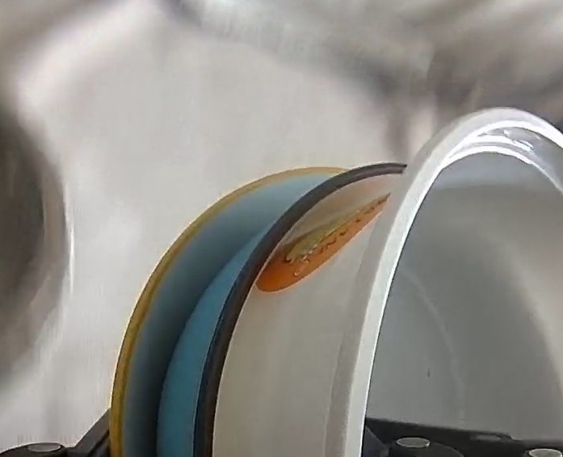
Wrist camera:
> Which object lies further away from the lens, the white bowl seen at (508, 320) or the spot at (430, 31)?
The spot at (430, 31).
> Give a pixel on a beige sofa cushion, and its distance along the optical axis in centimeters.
No beige sofa cushion in view.
